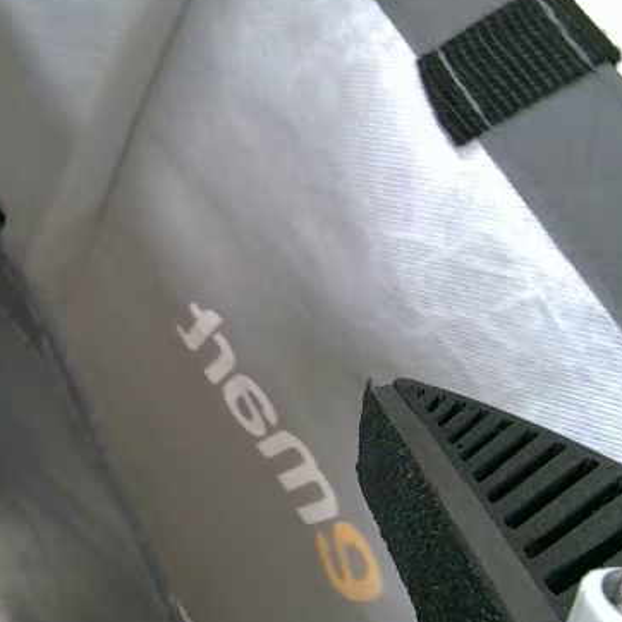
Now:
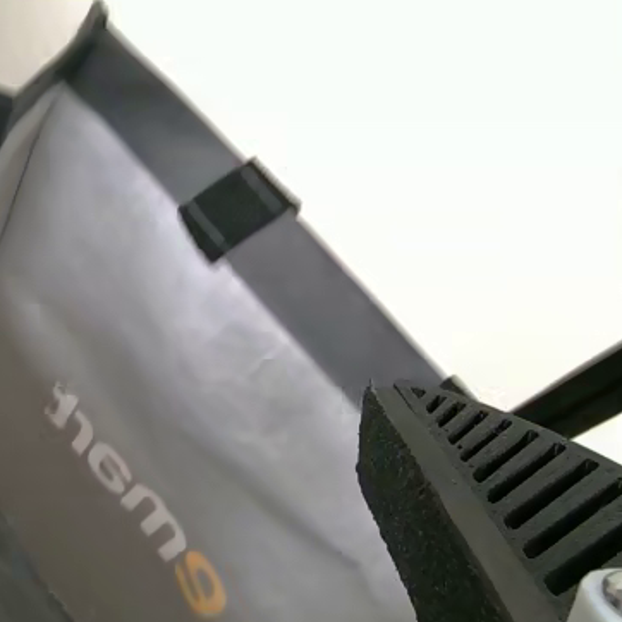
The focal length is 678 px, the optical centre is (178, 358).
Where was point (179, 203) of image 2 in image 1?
[418, 51]
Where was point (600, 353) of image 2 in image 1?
out of view
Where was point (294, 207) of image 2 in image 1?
[611, 62]
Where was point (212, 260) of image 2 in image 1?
[461, 141]
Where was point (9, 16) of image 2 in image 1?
out of view
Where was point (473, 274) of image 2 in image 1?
out of view
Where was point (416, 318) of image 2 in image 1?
out of view
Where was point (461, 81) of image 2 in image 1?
out of view
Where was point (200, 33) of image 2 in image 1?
out of view
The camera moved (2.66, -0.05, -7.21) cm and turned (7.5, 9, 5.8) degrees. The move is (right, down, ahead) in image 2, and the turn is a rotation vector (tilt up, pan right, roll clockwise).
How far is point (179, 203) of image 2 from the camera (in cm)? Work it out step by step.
Match in image 1: (418, 51)
Lens distortion: small
With the camera's turn undone = (418, 51) rotated by (-7.5, -9, -5.8) degrees = (270, 146)
Disparity in x = 270 - 179 = 91 px
Pixels from centre = 270 - 178 = 92 px
Depth = (focal length · move right - pixels from centre · move ahead) / disparity = (678 · 2.66 - 92 · (-7.21)) / 91 = (1803.48 - (-663.32)) / 91 = 2466.8 / 91 = 27.1 cm
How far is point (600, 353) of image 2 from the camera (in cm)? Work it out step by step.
Match in image 1: out of view, so can't triangulate
Depth ≈ 49.6 cm
